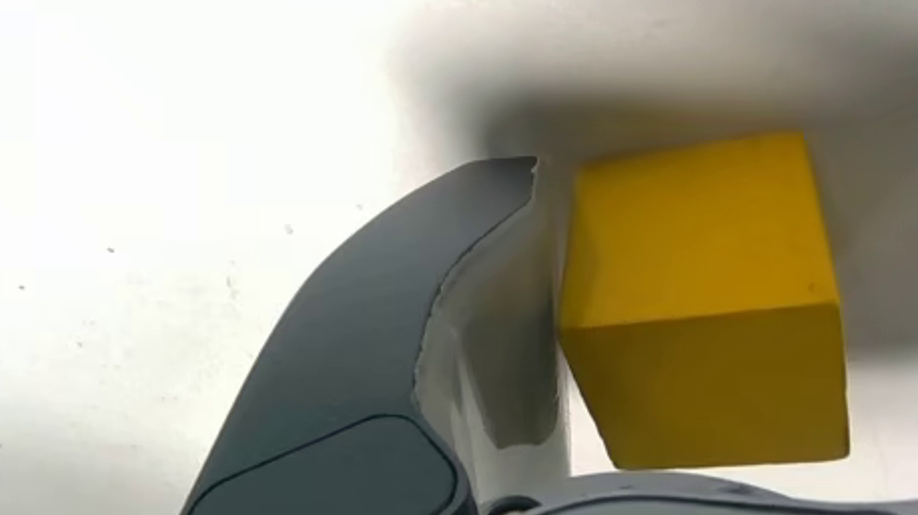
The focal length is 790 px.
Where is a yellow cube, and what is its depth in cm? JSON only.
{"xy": [700, 305], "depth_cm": 10.9}
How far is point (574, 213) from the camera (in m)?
0.132
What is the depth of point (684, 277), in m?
0.114
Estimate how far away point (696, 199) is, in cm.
12.5
